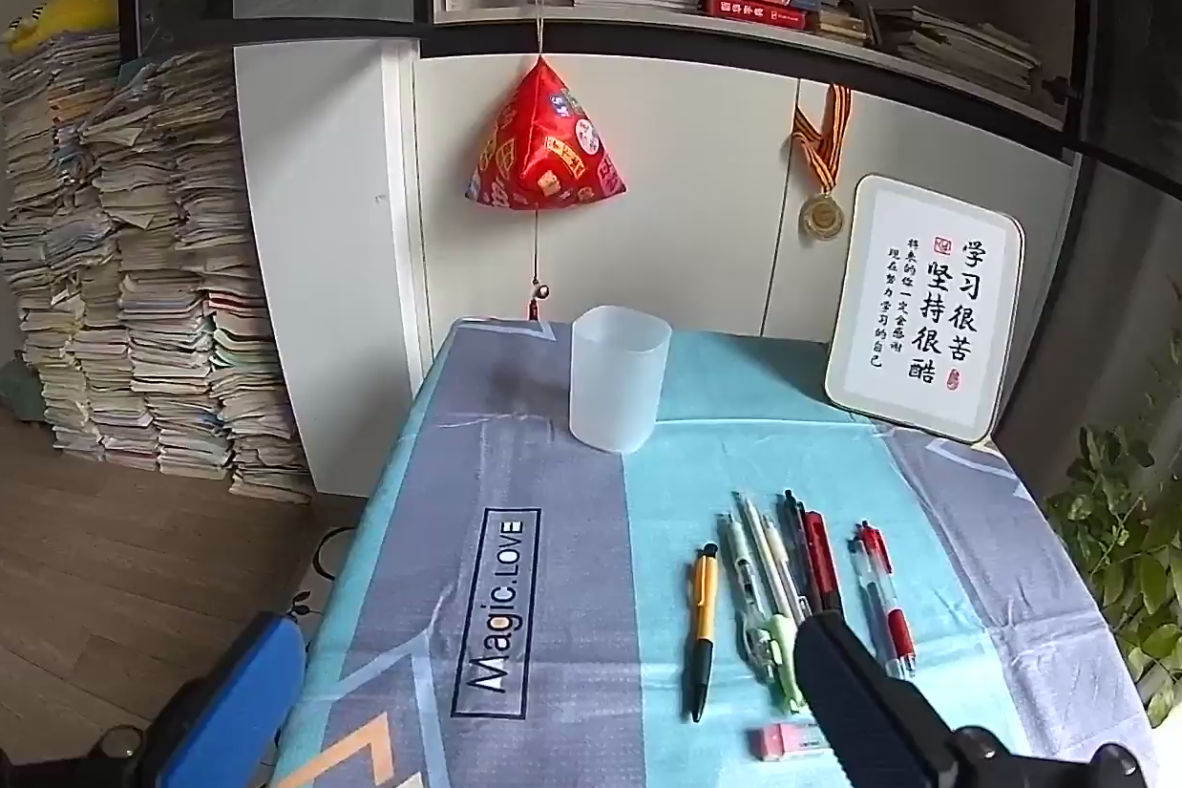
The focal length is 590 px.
Query: When pixel columns are numbered from the left, which object has the smaller column index, the frosted plastic cup or the medal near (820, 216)?
Result: the frosted plastic cup
Query: To help someone find the medal, should I tell them to look left of the frosted plastic cup in the image?
Result: no
Query: If you slide a sheet of paper up over the printed photo from its bottom edge, which of the frosted plastic cup or the medal gets hidden first?
Result: the frosted plastic cup
Query: After mirroring the image top-to-bottom, which would appear higher, the medal or the frosted plastic cup?
Result: the frosted plastic cup
Query: Is the claim 'the frosted plastic cup is nearer the camera than the medal' true?
Result: yes
Query: If the only one of the medal and the frosted plastic cup left unmoved is the one nearest the lens, is the medal left unmoved?
Result: no
